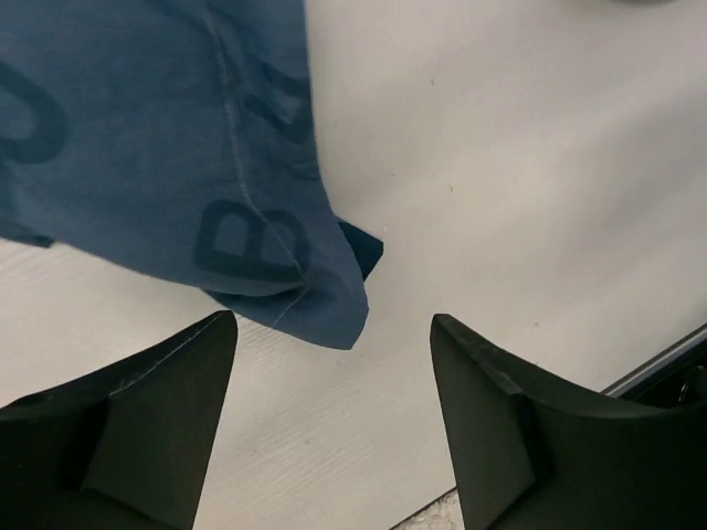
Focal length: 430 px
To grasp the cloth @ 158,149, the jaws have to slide left.
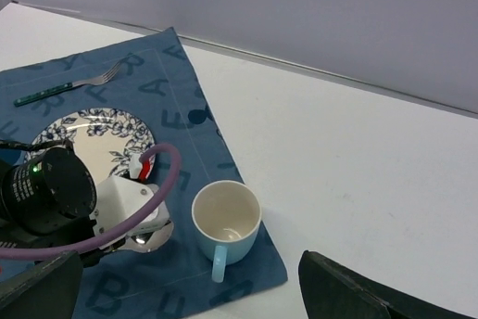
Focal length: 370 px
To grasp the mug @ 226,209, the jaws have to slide right.
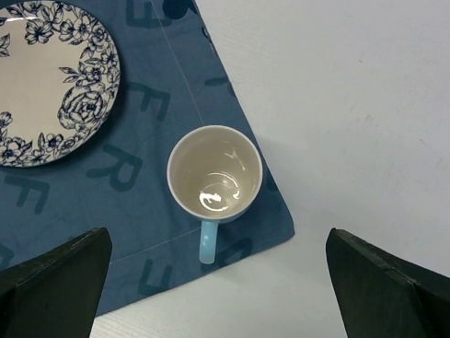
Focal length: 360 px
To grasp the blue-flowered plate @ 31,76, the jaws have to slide left.
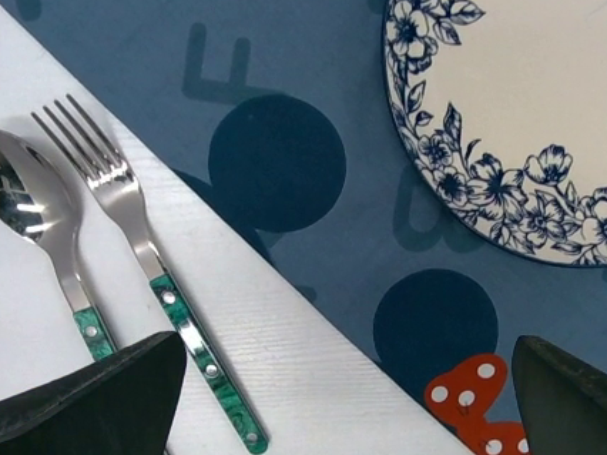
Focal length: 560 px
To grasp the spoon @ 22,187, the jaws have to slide left.
